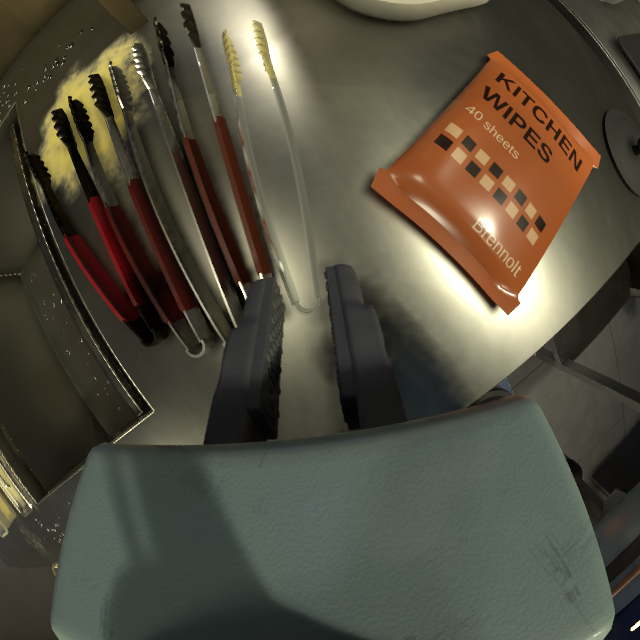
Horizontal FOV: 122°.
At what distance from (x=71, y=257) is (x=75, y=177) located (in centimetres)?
7.5

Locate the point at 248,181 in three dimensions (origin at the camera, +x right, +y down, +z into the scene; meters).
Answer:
(-0.049, -0.095, 0.186)

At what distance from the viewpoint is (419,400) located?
20.8 centimetres

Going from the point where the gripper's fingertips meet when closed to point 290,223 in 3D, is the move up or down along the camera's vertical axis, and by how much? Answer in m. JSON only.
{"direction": "up", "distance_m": 0.039}

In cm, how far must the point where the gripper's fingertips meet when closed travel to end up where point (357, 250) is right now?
7.0

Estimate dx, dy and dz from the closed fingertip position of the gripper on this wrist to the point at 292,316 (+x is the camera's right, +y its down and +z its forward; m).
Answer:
(-0.011, 0.022, 0.068)

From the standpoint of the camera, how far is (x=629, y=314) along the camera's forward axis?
947mm

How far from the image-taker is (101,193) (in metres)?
0.173

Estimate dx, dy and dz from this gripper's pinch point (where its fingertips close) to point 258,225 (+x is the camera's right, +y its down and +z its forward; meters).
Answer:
(-0.034, -0.038, 0.059)

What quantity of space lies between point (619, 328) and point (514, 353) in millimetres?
1548

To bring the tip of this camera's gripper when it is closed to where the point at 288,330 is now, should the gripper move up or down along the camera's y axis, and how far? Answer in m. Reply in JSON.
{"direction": "down", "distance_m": 0.032}

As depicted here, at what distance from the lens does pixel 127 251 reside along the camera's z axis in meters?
0.174

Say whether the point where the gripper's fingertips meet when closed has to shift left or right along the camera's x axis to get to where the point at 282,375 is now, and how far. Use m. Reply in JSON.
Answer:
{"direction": "left", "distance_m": 0.019}

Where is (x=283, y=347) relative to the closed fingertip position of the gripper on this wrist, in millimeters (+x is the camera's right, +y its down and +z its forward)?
(-18, 44, 72)

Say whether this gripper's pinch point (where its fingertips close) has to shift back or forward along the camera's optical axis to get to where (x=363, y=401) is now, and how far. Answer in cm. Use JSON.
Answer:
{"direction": "back", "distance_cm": 7.0}

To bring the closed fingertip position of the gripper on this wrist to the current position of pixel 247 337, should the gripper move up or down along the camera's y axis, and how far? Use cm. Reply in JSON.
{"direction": "down", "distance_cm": 3.0}

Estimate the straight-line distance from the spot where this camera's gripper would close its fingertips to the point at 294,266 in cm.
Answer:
6.4

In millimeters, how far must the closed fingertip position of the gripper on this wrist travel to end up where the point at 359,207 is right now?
80

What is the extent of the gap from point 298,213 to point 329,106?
84mm

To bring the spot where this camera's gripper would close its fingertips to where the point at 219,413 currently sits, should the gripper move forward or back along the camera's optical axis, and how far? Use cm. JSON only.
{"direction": "back", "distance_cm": 6.6}
